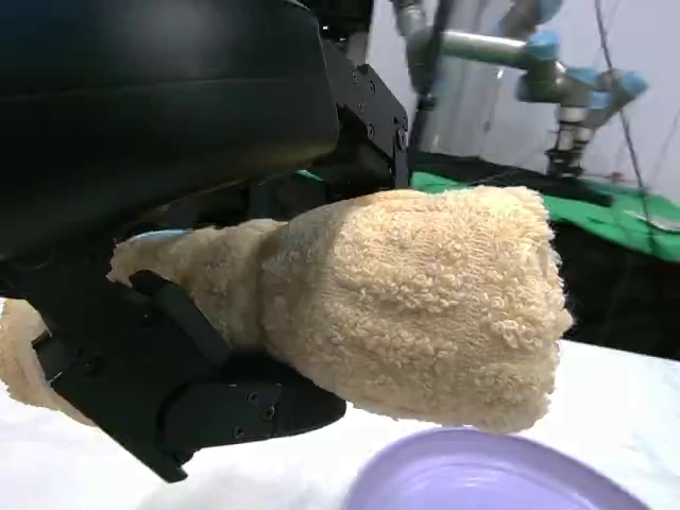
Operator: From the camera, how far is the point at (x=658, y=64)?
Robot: 1.576 m.
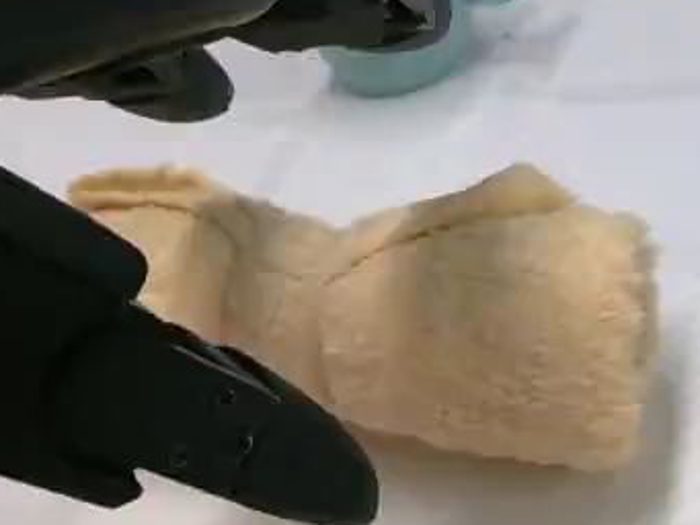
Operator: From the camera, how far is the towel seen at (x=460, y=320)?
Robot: 0.172 m.
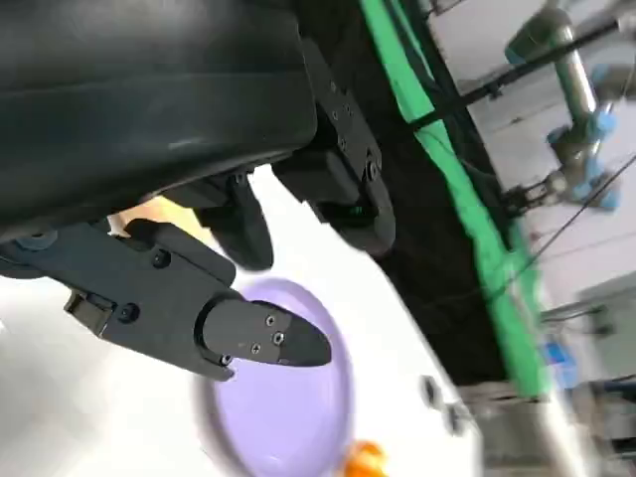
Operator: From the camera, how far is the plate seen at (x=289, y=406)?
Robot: 0.383 m.
